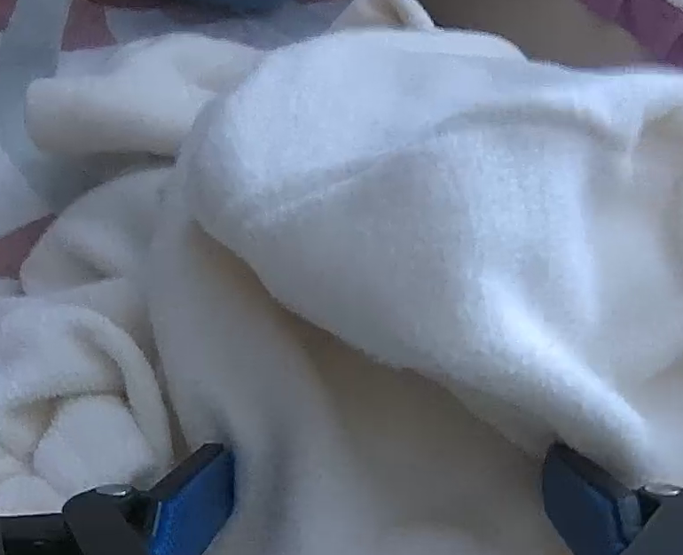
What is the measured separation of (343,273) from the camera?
0.122 meters

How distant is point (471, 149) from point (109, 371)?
3.78 inches

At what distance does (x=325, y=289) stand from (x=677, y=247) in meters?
0.074

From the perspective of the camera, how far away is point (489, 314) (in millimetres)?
113

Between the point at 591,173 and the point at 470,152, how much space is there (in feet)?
0.089

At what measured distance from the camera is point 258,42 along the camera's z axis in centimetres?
49.3

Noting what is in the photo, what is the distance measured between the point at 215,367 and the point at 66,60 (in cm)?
34.2

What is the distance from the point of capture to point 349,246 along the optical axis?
121 millimetres

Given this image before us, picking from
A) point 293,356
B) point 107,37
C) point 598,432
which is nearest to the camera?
point 598,432

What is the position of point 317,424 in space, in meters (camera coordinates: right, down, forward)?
(-0.005, 0.029, 0.130)

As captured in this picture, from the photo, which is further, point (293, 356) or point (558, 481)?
point (293, 356)

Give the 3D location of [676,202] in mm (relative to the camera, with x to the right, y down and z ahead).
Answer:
(71, -17, 130)

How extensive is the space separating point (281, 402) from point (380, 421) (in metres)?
0.020

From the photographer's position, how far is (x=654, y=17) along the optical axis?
492mm

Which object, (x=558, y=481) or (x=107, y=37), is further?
(x=107, y=37)

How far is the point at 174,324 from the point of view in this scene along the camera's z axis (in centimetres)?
14.5

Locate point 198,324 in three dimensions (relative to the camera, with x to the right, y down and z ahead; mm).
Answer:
(-31, 10, 142)

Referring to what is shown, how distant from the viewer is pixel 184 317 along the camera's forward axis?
144mm

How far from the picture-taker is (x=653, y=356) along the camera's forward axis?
123mm

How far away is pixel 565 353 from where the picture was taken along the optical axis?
0.116 metres

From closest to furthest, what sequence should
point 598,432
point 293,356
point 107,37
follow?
1. point 598,432
2. point 293,356
3. point 107,37

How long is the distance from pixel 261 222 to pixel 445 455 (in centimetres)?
5.9
